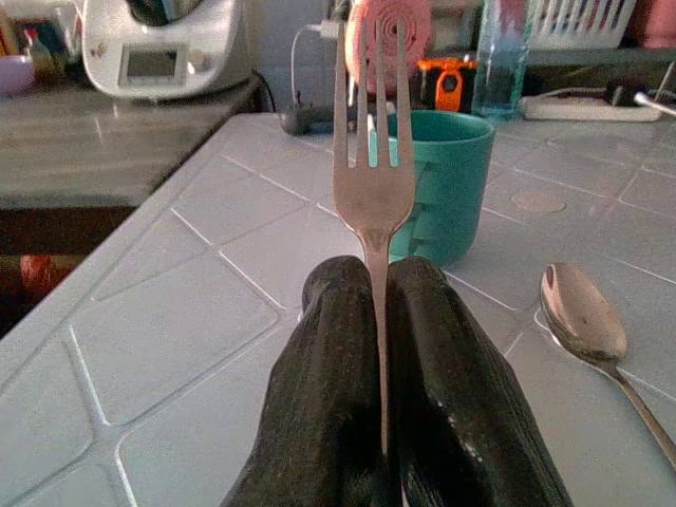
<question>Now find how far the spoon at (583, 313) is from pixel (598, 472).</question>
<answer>88 millimeters</answer>
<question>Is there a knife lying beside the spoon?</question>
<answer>No, there isn't.</answer>
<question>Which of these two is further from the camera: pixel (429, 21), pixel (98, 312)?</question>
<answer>Pixel (429, 21)</answer>
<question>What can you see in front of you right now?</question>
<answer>I see a fork held upright between two dark gripper fingers over a pale tiled counter, with a teal cup behind it, a spoon to the right, and assorted kitchen items in the background.</answer>
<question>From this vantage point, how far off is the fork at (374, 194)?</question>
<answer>116 millimeters</answer>
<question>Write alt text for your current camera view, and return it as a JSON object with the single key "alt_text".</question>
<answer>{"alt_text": "A metal fork gripped between two dark fingers above a light tiled counter, with a teal cup behind it and a spoon on the right."}</answer>
